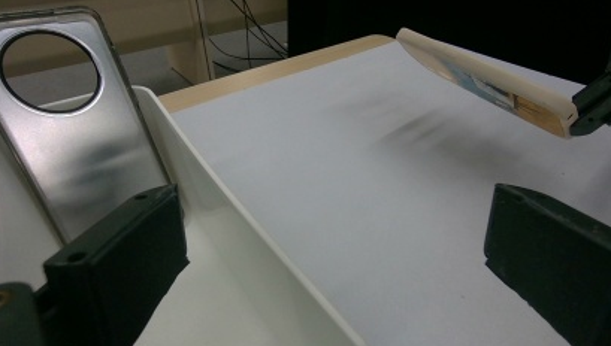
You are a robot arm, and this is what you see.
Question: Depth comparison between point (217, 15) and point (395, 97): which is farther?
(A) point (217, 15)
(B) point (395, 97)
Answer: (A)

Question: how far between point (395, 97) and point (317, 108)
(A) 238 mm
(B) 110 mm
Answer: (B)

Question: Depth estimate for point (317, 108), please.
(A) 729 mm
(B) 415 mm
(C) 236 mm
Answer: (B)

